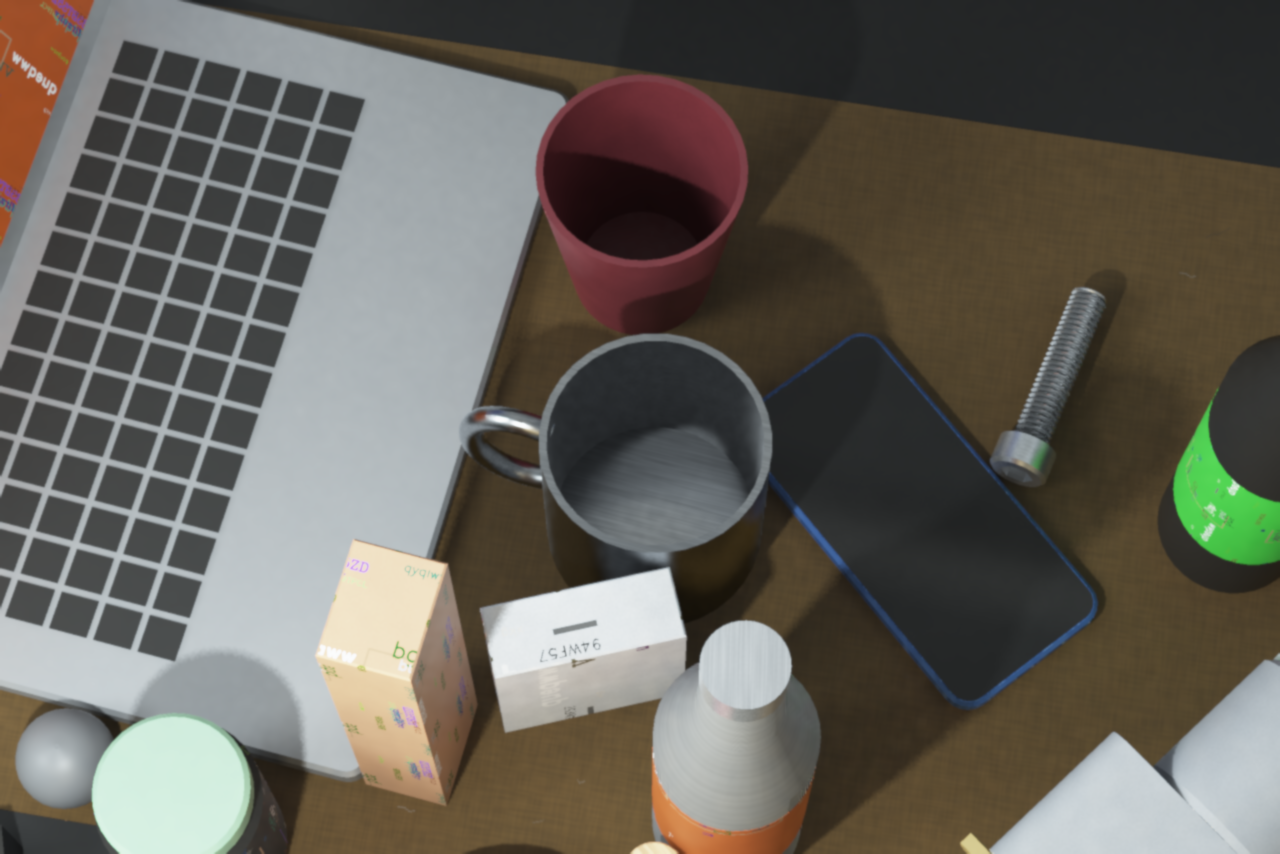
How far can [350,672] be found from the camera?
991mm

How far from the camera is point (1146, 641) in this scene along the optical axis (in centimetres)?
118.3

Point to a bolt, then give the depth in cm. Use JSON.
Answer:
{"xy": [1049, 394], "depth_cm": 119.9}

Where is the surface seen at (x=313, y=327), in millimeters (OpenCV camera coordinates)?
(-138, -42, 1219)

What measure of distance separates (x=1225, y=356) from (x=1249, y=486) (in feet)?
0.517

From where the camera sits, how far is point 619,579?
110.4 centimetres

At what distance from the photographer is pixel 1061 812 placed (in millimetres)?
1002

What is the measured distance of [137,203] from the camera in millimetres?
1238

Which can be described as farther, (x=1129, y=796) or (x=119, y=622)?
(x=119, y=622)

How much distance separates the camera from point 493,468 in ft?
3.854

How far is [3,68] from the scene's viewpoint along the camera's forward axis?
3.997 ft

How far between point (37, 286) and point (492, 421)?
230 mm

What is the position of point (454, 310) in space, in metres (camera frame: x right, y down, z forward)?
(-0.079, -0.050, 1.221)

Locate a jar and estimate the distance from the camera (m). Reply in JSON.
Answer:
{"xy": [184, 792], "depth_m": 1.056}

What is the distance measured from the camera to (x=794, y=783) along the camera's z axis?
39.96 inches

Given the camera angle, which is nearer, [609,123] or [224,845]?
[224,845]

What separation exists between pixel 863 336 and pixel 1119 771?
0.280 m

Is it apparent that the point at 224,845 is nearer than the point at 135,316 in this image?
Yes

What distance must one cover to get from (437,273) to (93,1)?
19.9 centimetres
